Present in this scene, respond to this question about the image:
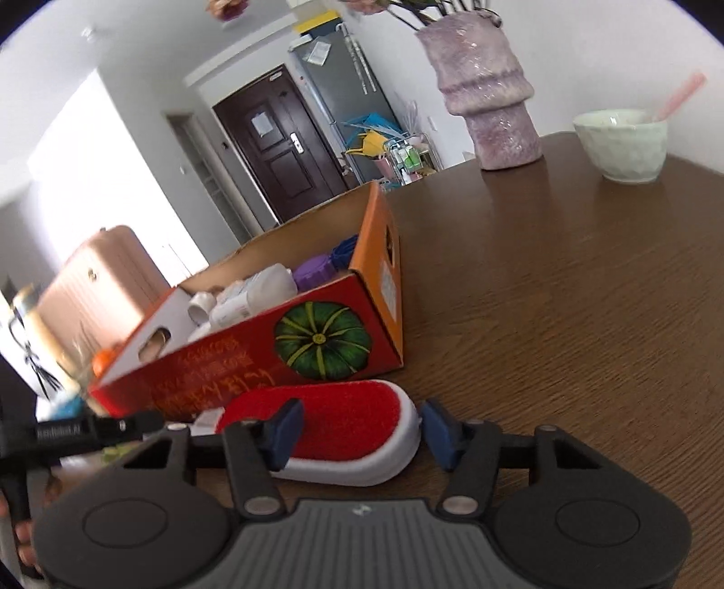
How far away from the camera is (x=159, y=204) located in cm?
229.0

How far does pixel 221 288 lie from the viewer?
42.9 cm

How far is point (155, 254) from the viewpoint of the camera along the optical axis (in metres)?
2.513

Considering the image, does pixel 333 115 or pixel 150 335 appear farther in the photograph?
pixel 333 115

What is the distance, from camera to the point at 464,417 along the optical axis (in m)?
0.156

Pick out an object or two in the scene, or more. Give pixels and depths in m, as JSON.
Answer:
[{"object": "red-and-white brush", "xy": [353, 435], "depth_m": 0.136}]

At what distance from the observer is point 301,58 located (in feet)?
6.917

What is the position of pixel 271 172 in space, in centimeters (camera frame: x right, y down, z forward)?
(-127.6, -213.2, 418.5)

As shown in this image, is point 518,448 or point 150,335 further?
point 150,335

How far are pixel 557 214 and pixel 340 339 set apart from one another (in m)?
0.230

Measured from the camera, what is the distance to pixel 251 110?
3664mm

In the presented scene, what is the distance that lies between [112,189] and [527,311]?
321.8cm

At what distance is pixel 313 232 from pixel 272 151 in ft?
14.640

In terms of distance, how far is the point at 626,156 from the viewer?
218mm

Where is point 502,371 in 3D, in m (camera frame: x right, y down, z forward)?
(0.073, 0.023, 0.167)

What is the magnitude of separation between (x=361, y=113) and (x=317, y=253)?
267.6cm

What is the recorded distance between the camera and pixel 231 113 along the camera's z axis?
143.94 inches

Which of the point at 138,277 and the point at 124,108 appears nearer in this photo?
the point at 138,277
